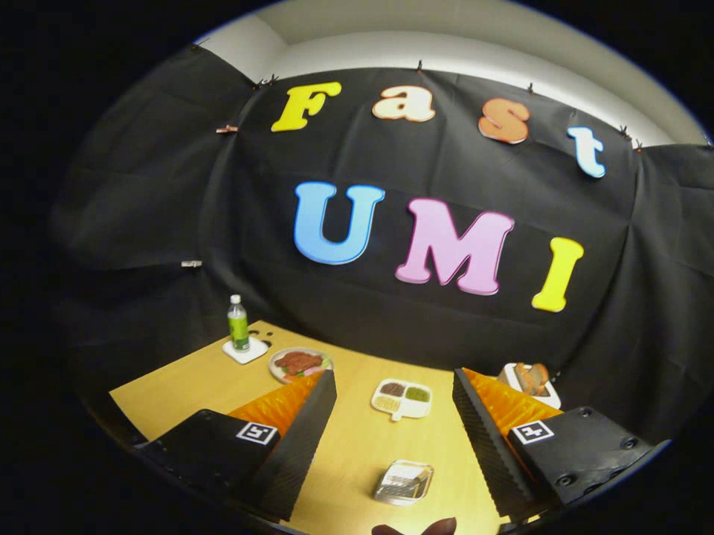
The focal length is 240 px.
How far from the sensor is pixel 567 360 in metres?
0.650

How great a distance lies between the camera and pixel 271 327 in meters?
0.996

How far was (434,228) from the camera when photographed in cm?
77.2

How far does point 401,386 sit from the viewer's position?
628 mm

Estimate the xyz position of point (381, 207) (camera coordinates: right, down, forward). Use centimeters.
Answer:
(8.1, -23.8, 82.0)

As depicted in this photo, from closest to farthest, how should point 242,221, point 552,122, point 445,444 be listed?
point 445,444
point 552,122
point 242,221

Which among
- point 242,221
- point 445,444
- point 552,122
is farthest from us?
point 242,221

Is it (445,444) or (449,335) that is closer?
(445,444)

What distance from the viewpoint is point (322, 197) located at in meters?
0.882

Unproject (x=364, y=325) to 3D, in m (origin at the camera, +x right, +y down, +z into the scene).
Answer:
(0.022, 0.247, 0.893)

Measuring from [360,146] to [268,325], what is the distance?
36.40 inches

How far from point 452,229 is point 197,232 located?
3.725 feet

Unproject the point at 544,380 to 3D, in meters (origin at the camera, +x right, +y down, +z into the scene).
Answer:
(0.381, 0.276, 0.345)

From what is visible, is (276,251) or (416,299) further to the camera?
(276,251)

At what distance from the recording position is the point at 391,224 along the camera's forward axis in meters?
0.817

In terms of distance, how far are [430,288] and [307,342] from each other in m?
0.531

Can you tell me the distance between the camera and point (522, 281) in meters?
0.696

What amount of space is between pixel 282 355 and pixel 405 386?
410 millimetres

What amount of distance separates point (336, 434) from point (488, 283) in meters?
0.698

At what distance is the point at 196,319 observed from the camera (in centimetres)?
99.1

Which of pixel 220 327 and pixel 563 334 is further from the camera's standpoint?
pixel 220 327

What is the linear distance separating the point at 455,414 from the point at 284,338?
695 mm

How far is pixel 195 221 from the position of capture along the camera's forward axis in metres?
0.990
